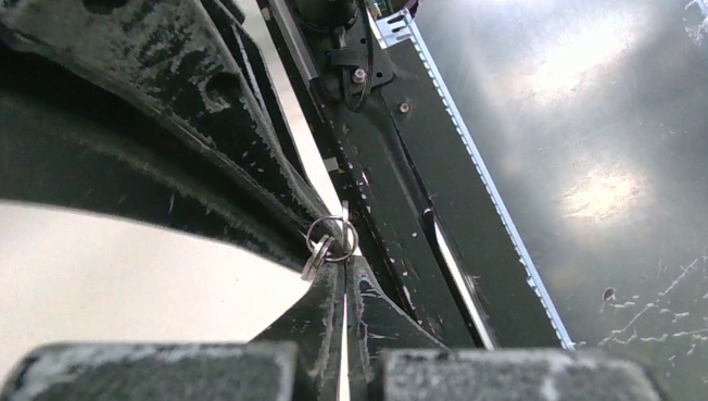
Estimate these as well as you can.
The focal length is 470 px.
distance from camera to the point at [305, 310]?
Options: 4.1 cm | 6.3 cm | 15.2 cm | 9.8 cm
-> 9.8 cm
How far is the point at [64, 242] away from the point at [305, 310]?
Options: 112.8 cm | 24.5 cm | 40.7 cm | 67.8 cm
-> 40.7 cm
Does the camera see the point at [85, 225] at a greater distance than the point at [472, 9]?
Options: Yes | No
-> No
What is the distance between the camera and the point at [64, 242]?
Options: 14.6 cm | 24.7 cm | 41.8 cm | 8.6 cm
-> 41.8 cm
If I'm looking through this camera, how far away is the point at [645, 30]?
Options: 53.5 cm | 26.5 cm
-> 53.5 cm
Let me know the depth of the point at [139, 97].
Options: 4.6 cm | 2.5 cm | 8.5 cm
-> 8.5 cm
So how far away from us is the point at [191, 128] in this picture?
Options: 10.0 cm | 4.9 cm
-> 10.0 cm
